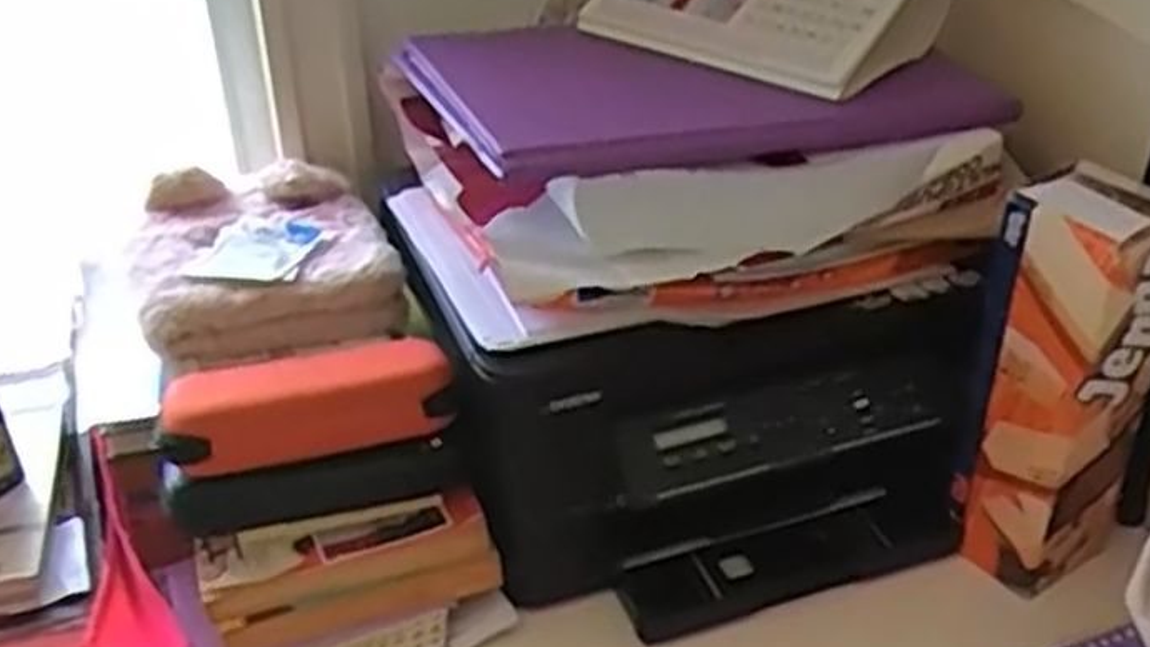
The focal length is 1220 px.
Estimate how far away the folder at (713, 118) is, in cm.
83.5
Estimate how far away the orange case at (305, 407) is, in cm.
73.5
